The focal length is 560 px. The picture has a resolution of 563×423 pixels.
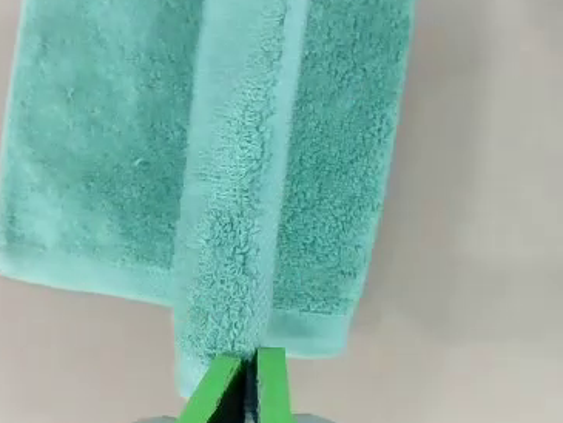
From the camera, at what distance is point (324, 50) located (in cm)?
24.1

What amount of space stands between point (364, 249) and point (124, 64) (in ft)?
0.454

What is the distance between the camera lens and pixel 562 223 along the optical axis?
0.851 ft

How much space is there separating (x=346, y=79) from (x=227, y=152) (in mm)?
91

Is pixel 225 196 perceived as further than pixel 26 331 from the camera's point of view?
No

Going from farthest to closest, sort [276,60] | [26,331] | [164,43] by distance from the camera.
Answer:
[26,331] → [164,43] → [276,60]

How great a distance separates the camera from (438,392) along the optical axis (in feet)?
0.888

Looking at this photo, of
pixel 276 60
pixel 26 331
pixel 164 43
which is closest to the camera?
pixel 276 60

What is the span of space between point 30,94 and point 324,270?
162mm

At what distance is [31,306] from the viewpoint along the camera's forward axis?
263 mm

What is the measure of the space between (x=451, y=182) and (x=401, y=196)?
25 mm

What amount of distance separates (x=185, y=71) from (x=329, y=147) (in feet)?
0.238

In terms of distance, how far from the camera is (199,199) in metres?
0.179

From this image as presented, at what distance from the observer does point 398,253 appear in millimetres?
260

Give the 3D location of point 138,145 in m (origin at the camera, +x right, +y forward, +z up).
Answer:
(-0.065, 0.249, 0.030)

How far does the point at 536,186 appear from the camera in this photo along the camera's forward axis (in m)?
0.257

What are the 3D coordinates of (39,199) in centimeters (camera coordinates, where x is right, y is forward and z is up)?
(-11.6, 25.2, 0.6)

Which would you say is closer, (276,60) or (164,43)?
(276,60)

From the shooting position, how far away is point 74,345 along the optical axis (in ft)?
0.873

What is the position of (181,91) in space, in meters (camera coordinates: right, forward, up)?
(-0.045, 0.245, 0.054)

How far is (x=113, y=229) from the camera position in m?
0.254

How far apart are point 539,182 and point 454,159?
47 millimetres

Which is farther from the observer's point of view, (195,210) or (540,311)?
(540,311)
